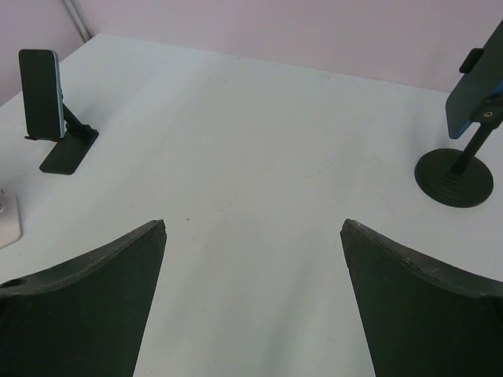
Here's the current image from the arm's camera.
Getting the base plate at (467, 190) to the glossy black phone at (39, 64) means moving it which way on screen, right or left?
=> left
The low white stand at (9, 212) is the target. Which way does the base plate at (467, 190) have to move in the image to reach it, right or left?
=> left
If the robot picked up the glossy black phone at (39, 64), which way would it have to carry it in the image to reach the low white stand at (9, 212), down or up?
=> down
Hey, in this wrist-cam shot, is the glossy black phone at (39, 64) down or up from the base plate at (467, 190)?
=> up
